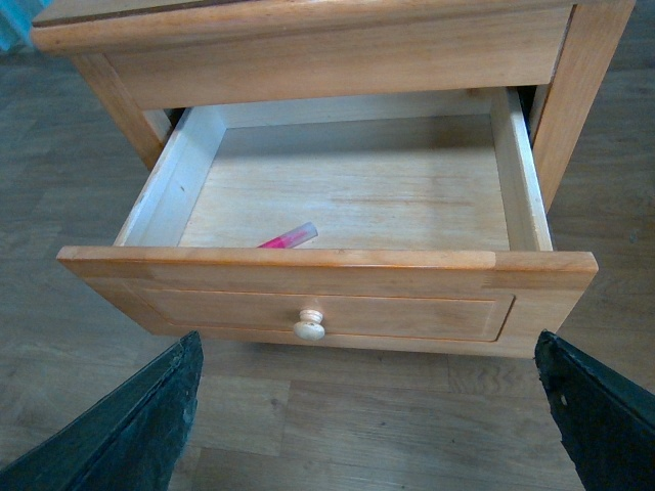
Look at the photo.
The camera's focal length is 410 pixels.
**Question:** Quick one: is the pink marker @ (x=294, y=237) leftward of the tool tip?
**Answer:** yes

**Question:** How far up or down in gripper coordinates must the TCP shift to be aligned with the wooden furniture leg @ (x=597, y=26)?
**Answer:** 6.4cm up

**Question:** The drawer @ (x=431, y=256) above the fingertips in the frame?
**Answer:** yes

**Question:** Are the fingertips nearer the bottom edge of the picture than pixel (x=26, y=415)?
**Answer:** no

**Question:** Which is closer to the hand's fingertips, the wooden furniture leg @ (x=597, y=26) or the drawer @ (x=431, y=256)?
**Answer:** the drawer

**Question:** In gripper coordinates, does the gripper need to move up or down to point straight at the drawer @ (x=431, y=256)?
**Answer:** down

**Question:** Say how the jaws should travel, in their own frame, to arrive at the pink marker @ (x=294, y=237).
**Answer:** 4.3cm left, 12.3cm down and 28.3cm forward

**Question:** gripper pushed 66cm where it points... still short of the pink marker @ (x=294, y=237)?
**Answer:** no

